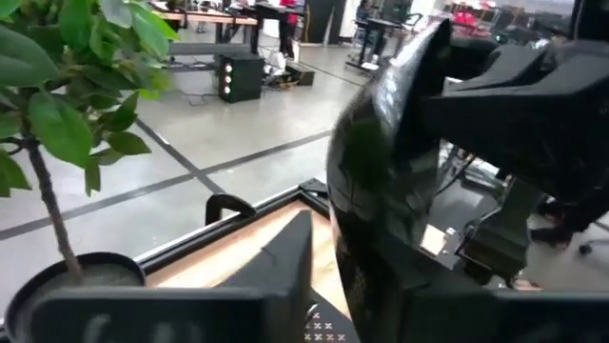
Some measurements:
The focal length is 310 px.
Camera-to-pixel column 69, row 151 range? In m, please.
Answer: 0.185 metres.
in the picture how much farther away pixel column 318, row 242 is than pixel column 82, row 265
In m, please.
Answer: 0.235 metres.
Calculate the distance from pixel column 82, row 265 to pixel column 19, row 222. In m, please.
Answer: 1.679 metres.
Pixel column 593, row 141 is it farther from camera than pixel column 342, row 100? (yes/no)
Answer: No.
Is pixel column 255, row 73 less than 2 metres out from the lens? (yes/no)
Answer: No.
What's the distance to pixel column 19, row 222 from the camera position? In m, please.
Answer: 1.544 metres.
